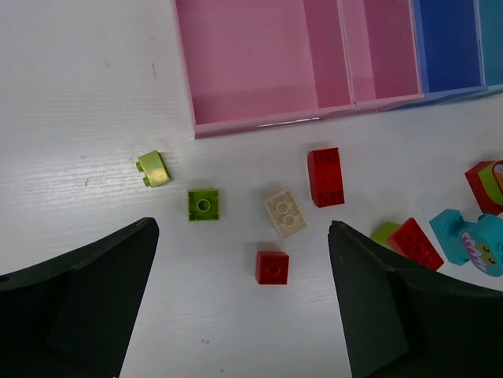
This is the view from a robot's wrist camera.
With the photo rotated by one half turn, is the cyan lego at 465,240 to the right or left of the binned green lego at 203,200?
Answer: Left
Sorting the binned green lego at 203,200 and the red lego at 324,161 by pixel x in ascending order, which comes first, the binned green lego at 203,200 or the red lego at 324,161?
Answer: The binned green lego
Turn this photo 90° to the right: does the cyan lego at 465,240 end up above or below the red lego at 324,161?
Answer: Below
